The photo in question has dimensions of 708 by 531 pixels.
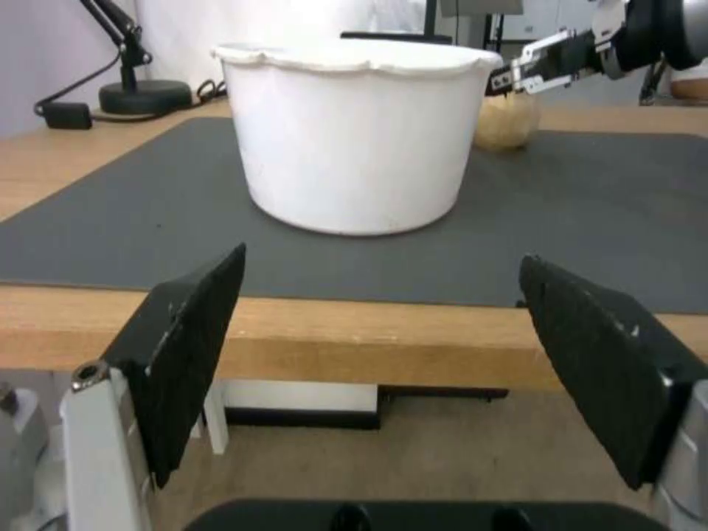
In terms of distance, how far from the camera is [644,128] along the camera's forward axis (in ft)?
1.988

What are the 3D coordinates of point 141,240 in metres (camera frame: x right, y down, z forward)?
(-0.158, -0.015, 0.265)

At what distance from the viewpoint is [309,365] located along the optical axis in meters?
0.201

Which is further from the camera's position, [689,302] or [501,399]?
[501,399]

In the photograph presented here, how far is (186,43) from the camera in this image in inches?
29.83

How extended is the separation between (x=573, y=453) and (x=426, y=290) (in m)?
1.122

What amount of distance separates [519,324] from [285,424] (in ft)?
3.348

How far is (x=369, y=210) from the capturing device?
265mm

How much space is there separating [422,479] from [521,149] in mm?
771

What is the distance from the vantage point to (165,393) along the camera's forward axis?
81 millimetres

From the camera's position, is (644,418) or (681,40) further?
(681,40)

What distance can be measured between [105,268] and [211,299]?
182 millimetres

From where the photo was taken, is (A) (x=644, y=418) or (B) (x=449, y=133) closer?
(A) (x=644, y=418)

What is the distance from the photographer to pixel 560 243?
28.4 centimetres

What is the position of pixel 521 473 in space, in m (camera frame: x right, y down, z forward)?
(0.481, 0.444, 1.021)

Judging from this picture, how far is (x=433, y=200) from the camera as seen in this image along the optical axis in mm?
285

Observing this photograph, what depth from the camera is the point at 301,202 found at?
0.266 metres

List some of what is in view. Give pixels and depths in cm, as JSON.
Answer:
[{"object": "bowl", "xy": [355, 133], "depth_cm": 23.5}]
